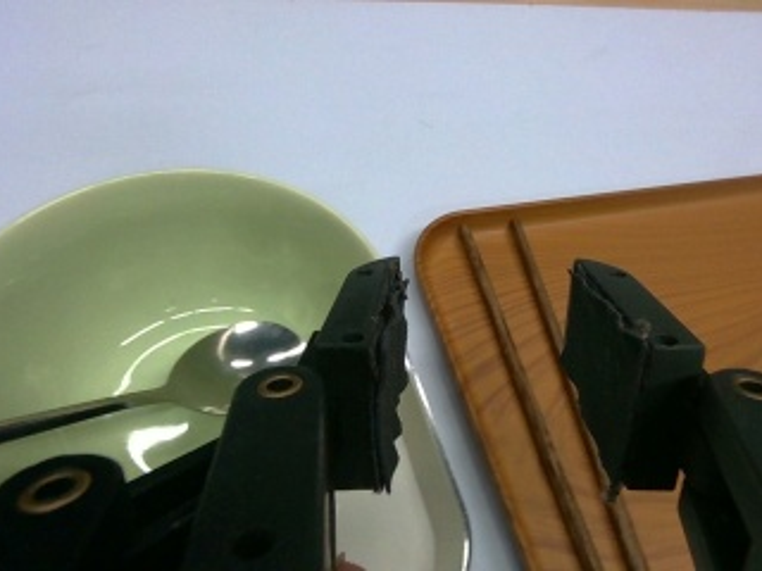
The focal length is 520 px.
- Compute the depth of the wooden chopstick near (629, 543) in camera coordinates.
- 7.4 inches
